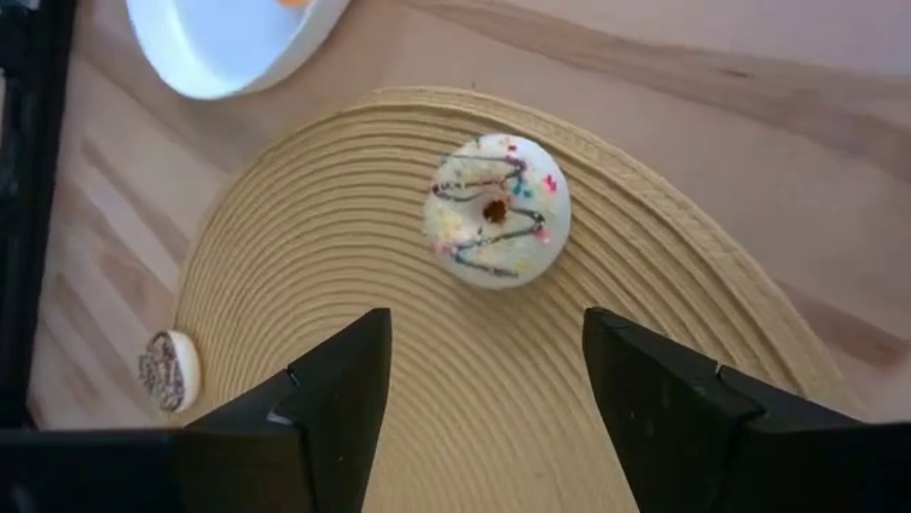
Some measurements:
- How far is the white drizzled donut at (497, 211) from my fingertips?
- about 5 cm
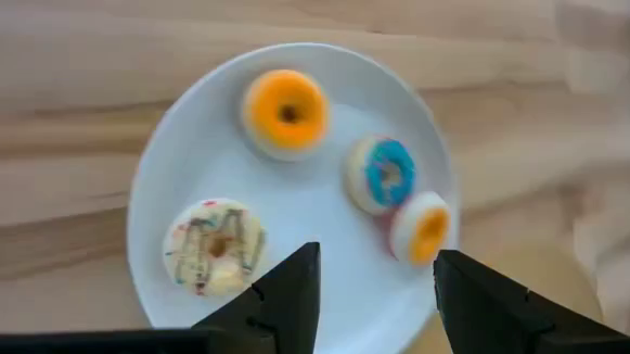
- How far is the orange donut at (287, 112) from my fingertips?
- about 11 cm
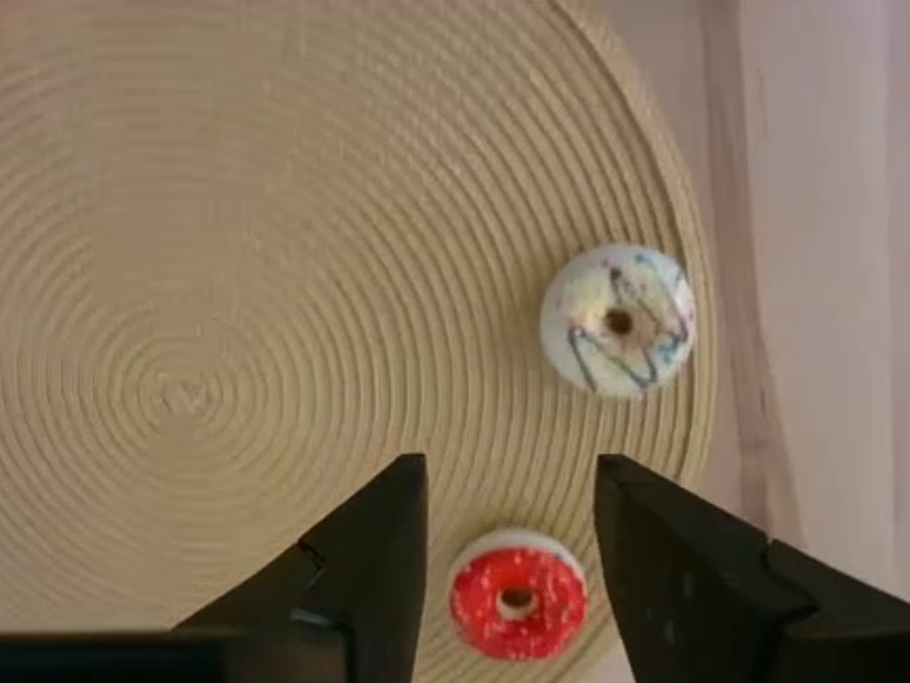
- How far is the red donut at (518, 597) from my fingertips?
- about 15 cm
